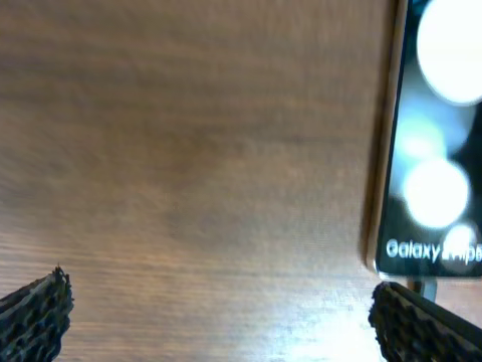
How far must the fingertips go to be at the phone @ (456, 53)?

about 6.4 in

